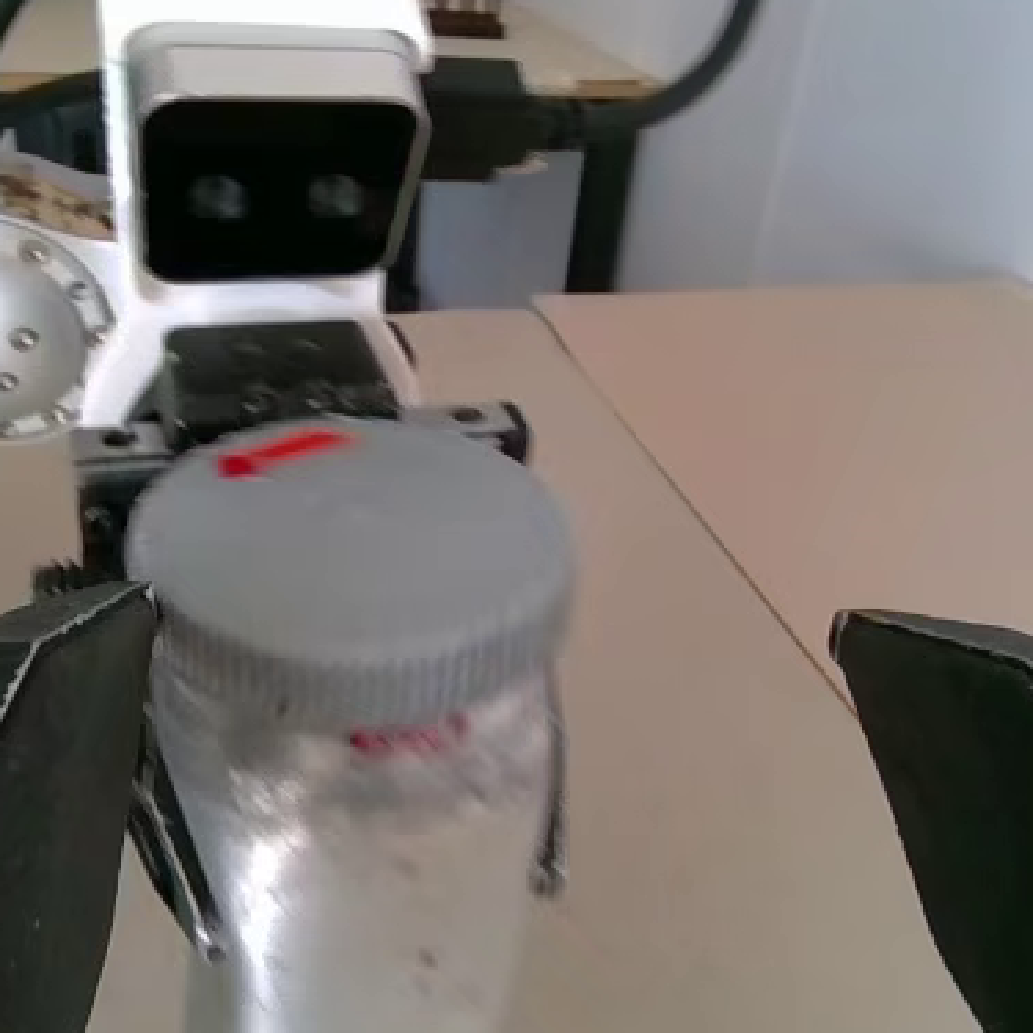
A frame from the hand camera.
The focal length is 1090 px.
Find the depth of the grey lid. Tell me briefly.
Roughly 10.9 cm from the viewpoint.
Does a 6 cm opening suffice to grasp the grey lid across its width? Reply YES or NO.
YES
